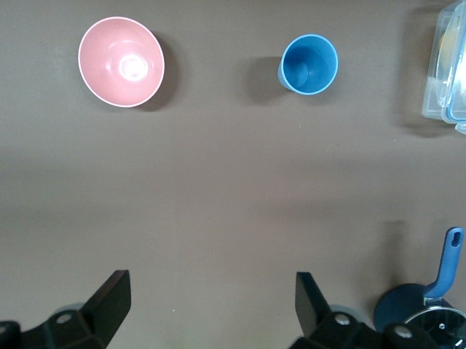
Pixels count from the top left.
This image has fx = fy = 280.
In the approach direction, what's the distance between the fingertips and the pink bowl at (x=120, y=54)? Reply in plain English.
I'd say 0.34 metres.

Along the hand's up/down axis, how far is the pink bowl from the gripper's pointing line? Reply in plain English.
Moving 0.23 metres up aligns it.

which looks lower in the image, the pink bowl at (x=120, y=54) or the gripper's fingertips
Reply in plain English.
In the image, the gripper's fingertips appear lower than the pink bowl at (x=120, y=54).

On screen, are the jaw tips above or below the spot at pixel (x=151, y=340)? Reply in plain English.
In the picture, the jaw tips are above the spot at pixel (x=151, y=340).

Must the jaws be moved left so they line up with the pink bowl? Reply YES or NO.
YES

